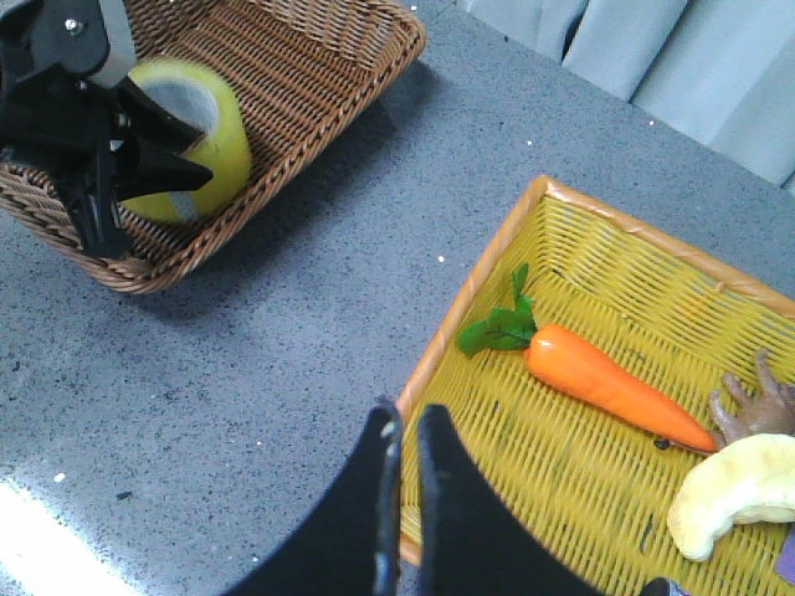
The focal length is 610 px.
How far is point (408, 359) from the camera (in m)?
0.445
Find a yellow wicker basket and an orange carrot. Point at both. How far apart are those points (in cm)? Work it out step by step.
Yellow wicker basket: at (586, 481), depth ≈ 41.1 cm
Orange carrot: at (559, 356), depth ≈ 41.3 cm
Gap across the image ≈ 8.5 cm
Depth gap = 41.3 - 41.1 = 0.2 cm
Total distance = √(gap across the image² + depth gap²) = √(8.5² + 0.2²) = 8.5 cm
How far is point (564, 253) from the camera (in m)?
0.476
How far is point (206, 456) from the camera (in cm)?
39.7
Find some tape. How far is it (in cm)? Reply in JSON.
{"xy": [186, 87], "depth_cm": 46.0}
